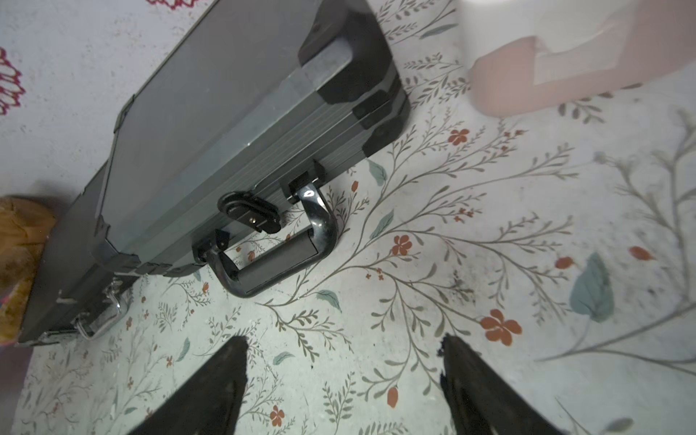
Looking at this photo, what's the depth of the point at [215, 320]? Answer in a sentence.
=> The point at [215, 320] has a depth from the camera of 10.5 inches.
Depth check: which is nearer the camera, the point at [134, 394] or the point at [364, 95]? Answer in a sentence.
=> Measured from the camera, the closer of the point at [134, 394] and the point at [364, 95] is the point at [364, 95].
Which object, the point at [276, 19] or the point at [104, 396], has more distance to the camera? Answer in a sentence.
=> Of the point at [276, 19] and the point at [104, 396], the more remote from the camera is the point at [104, 396].
